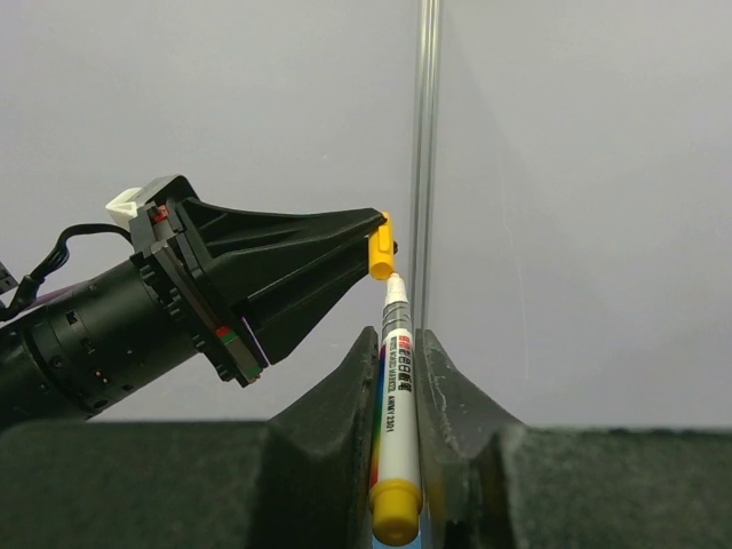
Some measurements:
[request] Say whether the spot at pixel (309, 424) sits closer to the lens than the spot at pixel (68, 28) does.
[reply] Yes
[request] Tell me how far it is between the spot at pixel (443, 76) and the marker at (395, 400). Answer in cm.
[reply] 86.1 cm
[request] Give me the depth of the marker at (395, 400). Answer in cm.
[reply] 11.5 cm
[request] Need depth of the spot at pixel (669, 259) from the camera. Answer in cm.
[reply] 62.7 cm
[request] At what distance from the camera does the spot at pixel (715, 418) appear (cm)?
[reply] 60.0 cm
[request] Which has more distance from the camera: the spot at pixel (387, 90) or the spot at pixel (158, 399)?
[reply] The spot at pixel (387, 90)
